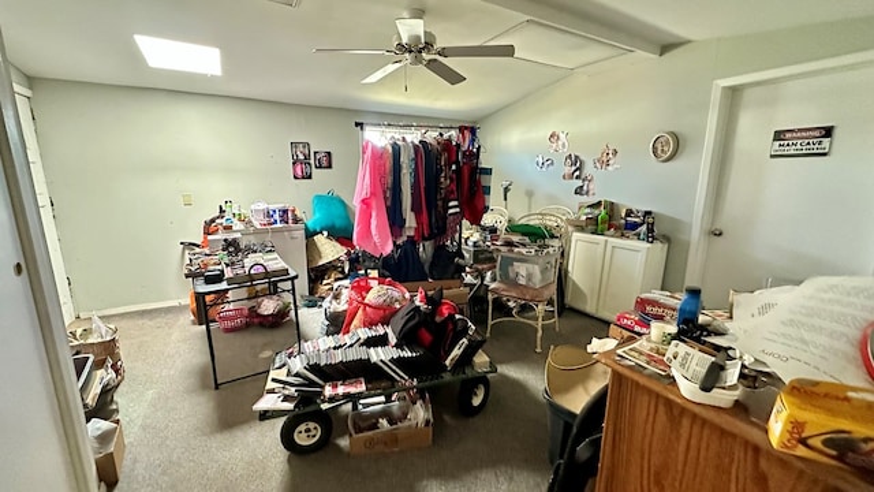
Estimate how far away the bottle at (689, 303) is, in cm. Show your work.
Edge pixels: (692, 285), (687, 325)
Physical size: about 11.2 cm
Size in pixels = sqrt((692 - 687)^2 + (325 - 285)^2) = 40 px
Focal length: about 340 px
Depth = focal length * physical size / size in pixels = 340 * 11.2 / 40 = 95.2 cm
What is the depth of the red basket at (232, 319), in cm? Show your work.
Edge pixels: (216, 319), (249, 319)
Physical size: about 29.5 cm
Size in pixels = 249 - 216 = 33 px
Depth = focal length * physical size / size in pixels = 340 * 29.5 / 33 = 303.9 cm
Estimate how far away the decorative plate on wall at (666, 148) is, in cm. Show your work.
Edge pixels: (664, 131), (664, 162)
Physical size: about 26.2 cm
Size in pixels = 162 - 131 = 31 px
Depth = focal length * physical size / size in pixels = 340 * 26.2 / 31 = 287.4 cm
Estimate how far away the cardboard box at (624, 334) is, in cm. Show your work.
Edge pixels: (609, 324), (638, 338)
Physical size: about 15.5 cm
Size in pixels = sqrt((638 - 609)^2 + (338 - 324)^2) = 32 px
Depth = focal length * physical size / size in pixels = 340 * 15.5 / 32 = 164.7 cm
